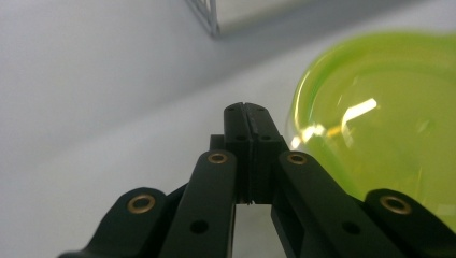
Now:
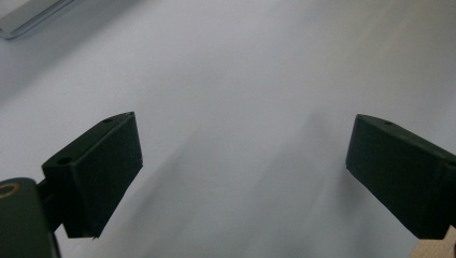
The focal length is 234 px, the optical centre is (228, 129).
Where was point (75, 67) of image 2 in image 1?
[265, 76]
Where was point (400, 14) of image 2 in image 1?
out of view
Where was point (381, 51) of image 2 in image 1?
out of view
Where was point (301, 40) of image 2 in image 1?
out of view
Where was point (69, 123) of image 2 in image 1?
hidden
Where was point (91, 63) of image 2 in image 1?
[279, 77]
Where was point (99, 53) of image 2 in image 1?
[285, 71]
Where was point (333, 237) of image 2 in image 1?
out of view
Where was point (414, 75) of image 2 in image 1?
out of view
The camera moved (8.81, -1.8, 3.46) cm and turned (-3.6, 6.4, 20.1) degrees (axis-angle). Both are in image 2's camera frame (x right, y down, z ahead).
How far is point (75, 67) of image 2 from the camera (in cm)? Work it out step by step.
Same point in image 1: (265, 76)
Lens distortion: small
With the camera's turn undone = (265, 76) rotated by (3.6, -6.4, -20.1) degrees = (216, 56)
Parallax in x = 216 - 75 = 141 px
Pixels from centre = 216 - 228 = -12 px
Depth = (focal length * move right - pixels from centre * move ahead) / parallax = (234 * 8.81 - (-12) * 3.46) / 141 = (2061.54 - (-41.52)) / 141 = 2103.06 / 141 = 14.9 cm
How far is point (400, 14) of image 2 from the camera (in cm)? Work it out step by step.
Same point in image 1: out of view, so can't triangulate
Depth by eye ≈ 14.7 cm
